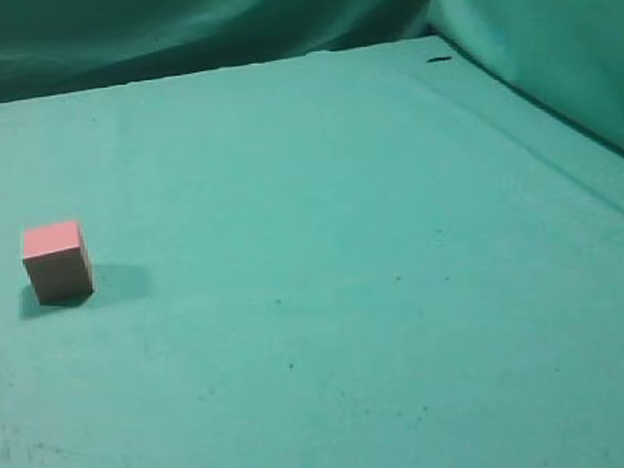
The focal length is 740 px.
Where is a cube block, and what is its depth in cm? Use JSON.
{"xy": [55, 250], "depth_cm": 39.1}
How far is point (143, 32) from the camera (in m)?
0.688
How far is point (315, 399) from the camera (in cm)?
32.4
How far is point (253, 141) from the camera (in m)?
0.549
